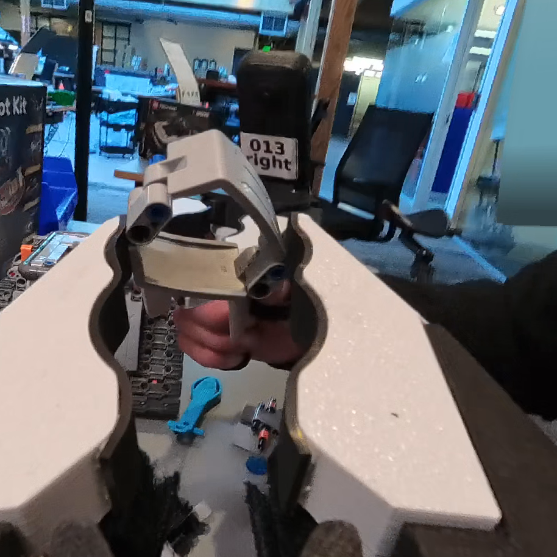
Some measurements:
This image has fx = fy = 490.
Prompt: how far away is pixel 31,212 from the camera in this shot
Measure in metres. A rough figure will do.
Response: 0.56

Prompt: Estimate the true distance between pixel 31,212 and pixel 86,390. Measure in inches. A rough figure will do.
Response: 22

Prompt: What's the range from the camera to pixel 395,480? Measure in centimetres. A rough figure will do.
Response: 7

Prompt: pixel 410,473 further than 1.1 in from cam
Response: yes

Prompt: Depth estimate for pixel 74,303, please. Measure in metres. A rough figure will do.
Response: 0.09

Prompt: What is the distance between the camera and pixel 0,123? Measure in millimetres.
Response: 446

